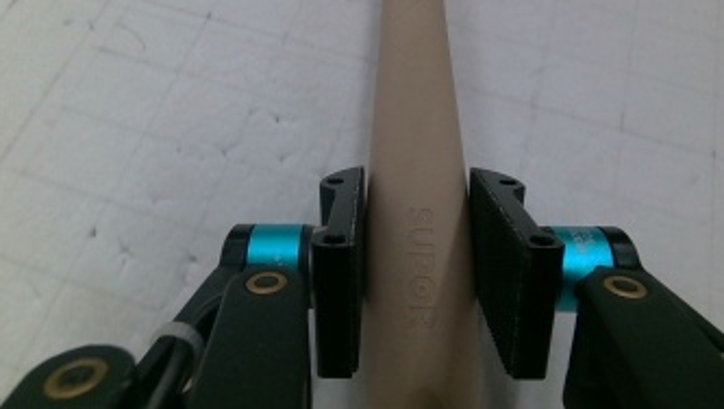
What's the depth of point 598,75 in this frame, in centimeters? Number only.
12.8

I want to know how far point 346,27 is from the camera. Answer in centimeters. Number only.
13.3

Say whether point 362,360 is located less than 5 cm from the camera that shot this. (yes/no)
no

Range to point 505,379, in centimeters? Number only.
10.0

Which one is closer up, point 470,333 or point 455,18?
point 470,333

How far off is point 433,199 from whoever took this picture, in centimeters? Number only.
8.7

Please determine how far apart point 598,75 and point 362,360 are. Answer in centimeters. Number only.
10.1

